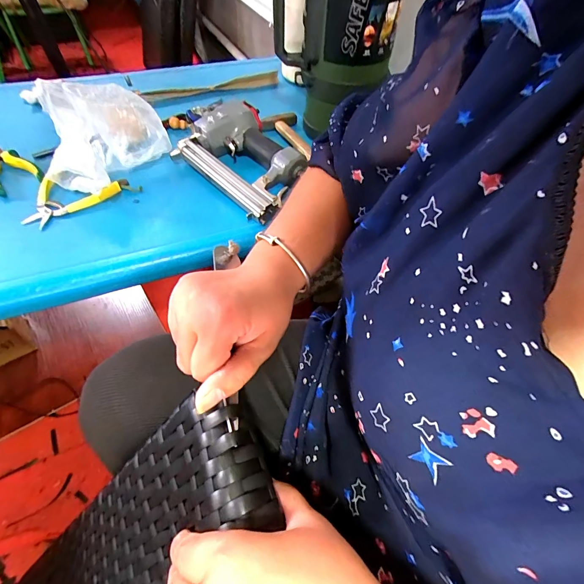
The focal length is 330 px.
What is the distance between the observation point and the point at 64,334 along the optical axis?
894 mm

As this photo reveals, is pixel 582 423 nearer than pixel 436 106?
Yes

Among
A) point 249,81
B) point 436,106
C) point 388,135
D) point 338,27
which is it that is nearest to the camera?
point 436,106

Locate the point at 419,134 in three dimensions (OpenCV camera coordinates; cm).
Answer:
(8.5, -10.5, 21.7)

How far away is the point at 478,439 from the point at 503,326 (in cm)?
5.7

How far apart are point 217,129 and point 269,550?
56.6 cm

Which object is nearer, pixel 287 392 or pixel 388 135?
pixel 388 135

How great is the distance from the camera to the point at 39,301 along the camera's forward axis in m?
0.400

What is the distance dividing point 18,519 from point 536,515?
3.012 ft

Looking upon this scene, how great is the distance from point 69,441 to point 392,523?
803 millimetres

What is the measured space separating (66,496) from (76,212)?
0.608 m

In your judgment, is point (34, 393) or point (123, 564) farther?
point (34, 393)

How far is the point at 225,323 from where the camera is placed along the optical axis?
0.679ft

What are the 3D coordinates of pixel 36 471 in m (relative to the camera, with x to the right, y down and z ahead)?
(-0.548, 0.386, 0.699)

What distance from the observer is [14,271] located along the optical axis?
403mm

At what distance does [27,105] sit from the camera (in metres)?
0.653

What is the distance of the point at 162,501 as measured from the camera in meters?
0.246

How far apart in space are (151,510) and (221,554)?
133 mm

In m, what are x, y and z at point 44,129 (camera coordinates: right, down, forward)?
(-0.470, -0.309, 0.619)

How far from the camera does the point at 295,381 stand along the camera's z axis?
320 millimetres

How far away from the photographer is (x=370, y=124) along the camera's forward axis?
0.898 feet

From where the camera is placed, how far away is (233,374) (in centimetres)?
21.3

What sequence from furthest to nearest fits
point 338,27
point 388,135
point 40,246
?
point 338,27 → point 40,246 → point 388,135
